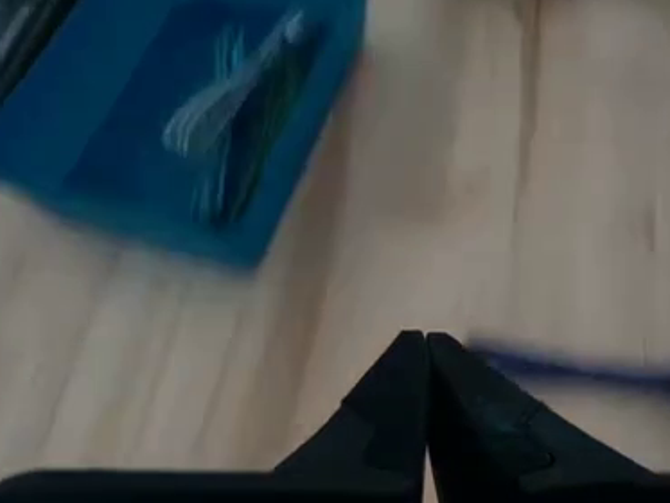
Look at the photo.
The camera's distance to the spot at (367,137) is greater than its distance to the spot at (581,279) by 6.9 cm.
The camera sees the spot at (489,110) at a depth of 42.7 cm.
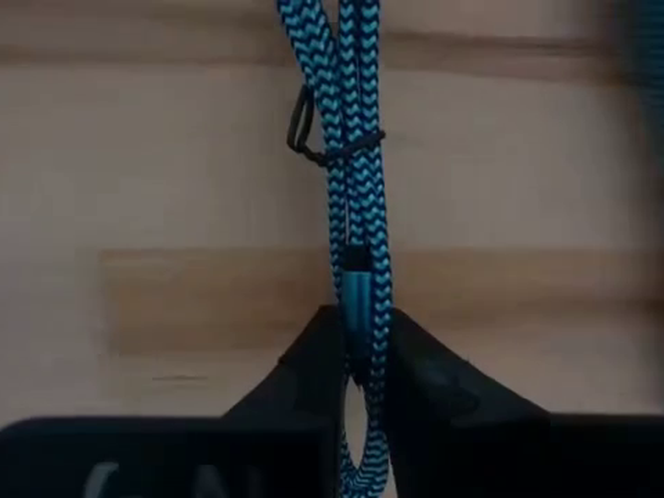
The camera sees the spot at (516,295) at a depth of 12.9 cm.
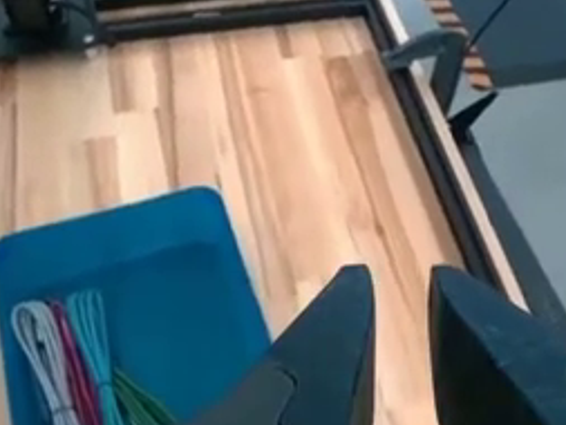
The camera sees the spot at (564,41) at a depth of 215.0 cm.
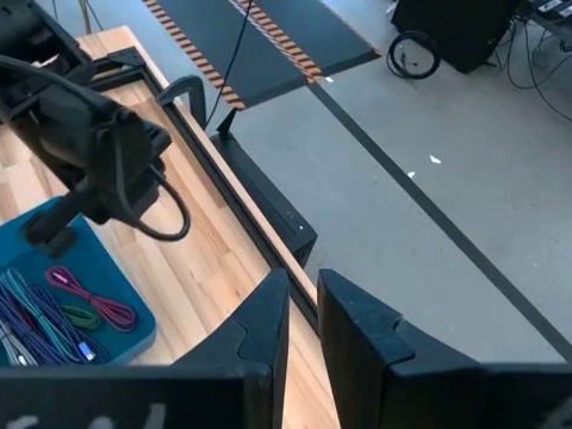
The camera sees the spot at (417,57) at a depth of 246.9 cm.
